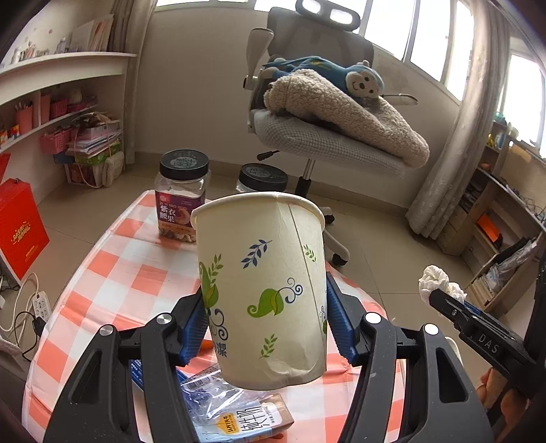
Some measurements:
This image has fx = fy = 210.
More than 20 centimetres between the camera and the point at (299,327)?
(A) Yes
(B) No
B
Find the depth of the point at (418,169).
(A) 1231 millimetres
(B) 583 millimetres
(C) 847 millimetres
A
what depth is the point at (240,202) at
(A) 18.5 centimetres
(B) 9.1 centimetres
B
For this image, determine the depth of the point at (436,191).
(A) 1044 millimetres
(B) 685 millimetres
A
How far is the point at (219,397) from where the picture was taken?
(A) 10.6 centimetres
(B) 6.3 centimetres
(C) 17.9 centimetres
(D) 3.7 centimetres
C
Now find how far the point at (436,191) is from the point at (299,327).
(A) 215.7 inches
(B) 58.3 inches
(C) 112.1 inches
B
